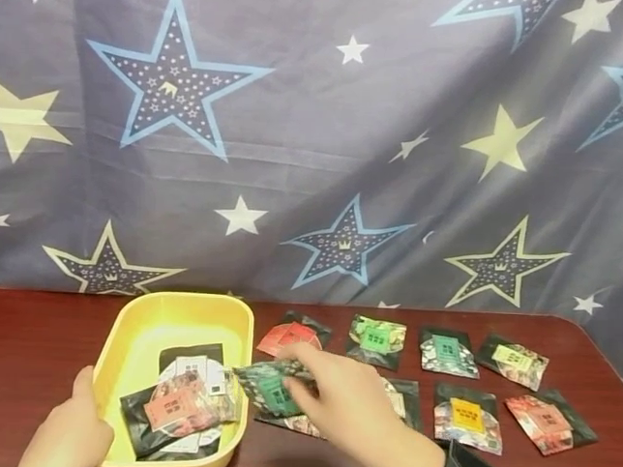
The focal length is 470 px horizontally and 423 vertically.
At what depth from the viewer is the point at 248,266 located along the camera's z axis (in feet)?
2.192

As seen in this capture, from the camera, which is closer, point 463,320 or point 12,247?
point 12,247

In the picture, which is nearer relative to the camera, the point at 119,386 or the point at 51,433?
the point at 51,433

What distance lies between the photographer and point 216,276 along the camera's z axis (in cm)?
68.0

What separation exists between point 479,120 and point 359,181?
6.90 inches

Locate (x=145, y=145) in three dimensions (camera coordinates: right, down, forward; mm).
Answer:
(-187, -112, 533)

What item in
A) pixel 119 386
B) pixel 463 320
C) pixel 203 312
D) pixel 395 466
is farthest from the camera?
pixel 463 320

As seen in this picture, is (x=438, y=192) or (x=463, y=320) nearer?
(x=438, y=192)

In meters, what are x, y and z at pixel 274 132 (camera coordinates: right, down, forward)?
(-0.041, -0.127, 0.527)

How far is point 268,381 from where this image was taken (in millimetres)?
449

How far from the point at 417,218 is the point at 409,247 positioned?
0.174 feet

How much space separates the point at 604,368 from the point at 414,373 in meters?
0.295

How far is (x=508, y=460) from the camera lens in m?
0.553

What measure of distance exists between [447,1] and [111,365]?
56.8 cm

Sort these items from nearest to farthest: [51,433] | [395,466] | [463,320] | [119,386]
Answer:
[395,466], [51,433], [119,386], [463,320]

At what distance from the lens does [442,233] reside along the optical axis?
2.140 ft

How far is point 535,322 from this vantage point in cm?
77.3

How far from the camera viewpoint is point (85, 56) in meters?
0.497

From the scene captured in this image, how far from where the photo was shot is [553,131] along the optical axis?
1.746ft

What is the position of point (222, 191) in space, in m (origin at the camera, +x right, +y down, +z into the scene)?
(-0.107, -0.057, 0.568)

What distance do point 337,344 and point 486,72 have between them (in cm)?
43.3

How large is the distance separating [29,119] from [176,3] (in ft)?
0.793

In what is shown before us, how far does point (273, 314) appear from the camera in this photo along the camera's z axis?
0.706 metres
